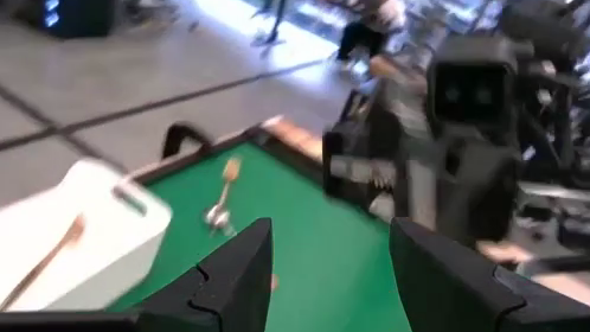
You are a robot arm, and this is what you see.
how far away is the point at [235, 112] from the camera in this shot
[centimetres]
About 293.0 cm from the camera.
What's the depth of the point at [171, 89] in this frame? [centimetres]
The camera is 290.1 cm from the point at [171, 89].
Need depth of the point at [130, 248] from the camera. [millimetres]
Close to 372 mm.
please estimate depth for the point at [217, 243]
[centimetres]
It's about 52.8 cm away.
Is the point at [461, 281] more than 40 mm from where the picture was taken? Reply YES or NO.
YES
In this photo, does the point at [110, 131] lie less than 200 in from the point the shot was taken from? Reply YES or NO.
YES
